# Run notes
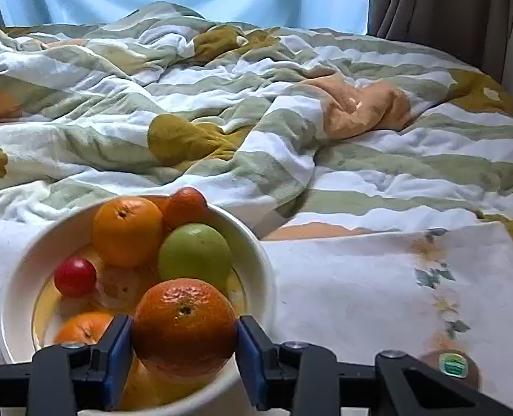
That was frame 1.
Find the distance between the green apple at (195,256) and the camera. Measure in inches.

It's about 11.6 inches away.

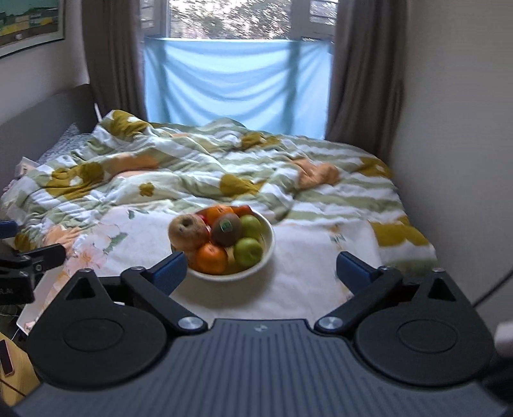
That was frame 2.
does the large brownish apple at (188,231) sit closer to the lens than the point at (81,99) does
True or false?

true

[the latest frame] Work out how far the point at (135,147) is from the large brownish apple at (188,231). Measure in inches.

It's about 33.4 inches.

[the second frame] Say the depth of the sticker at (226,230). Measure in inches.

It's 16.1 inches away.

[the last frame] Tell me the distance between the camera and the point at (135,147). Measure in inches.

About 40.3 inches.

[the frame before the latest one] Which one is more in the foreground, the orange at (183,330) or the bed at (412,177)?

Going with the orange.

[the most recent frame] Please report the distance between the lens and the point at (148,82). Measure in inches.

I'd say 57.0 inches.

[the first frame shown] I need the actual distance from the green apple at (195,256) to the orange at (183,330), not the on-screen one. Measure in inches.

Around 6.9 inches, point to point.

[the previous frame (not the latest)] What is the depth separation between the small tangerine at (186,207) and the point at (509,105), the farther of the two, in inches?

by 24.3 inches

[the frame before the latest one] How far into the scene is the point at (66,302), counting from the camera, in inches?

It's about 12.2 inches away.

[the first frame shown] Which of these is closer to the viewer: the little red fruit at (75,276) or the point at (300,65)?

The little red fruit at (75,276) is nearer the lens.

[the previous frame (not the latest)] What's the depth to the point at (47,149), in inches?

Roughly 28.4 inches from the viewpoint.

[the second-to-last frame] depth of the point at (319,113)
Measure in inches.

Approximately 30.9 inches.

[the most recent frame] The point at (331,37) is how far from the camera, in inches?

I'd say 49.0 inches.

